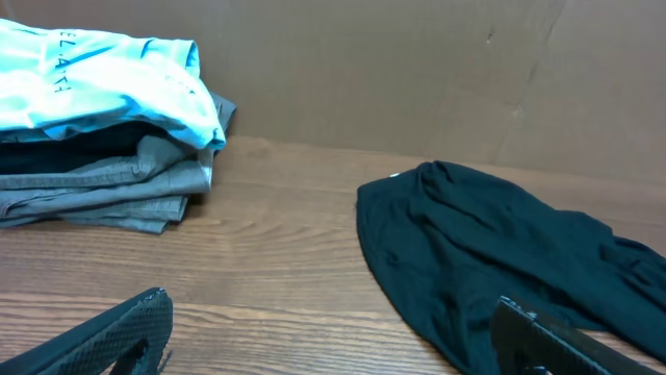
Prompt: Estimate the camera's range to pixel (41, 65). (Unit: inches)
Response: The camera is 13.6 in from pixel (41, 65).

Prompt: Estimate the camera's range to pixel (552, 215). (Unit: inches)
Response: The camera is 18.1 in from pixel (552, 215).

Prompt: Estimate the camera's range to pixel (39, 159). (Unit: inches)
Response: The camera is 12.9 in from pixel (39, 159).

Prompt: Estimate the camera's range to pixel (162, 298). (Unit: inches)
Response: The camera is 3.6 in from pixel (162, 298).

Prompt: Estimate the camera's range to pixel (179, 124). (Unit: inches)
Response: The camera is 13.4 in from pixel (179, 124).

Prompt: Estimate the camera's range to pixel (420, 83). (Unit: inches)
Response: The camera is 22.3 in from pixel (420, 83).

